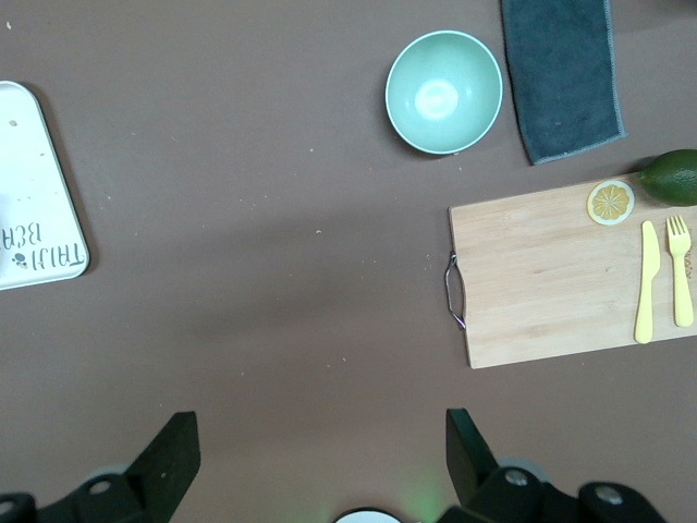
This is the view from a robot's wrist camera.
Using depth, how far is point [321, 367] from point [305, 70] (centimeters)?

approximately 41.3 cm

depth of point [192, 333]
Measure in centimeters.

approximately 62.5 cm

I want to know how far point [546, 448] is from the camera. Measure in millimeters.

approximately 646 mm

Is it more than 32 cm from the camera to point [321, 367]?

yes

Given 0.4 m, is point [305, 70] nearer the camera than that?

no

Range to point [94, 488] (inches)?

approximately 4.0 in

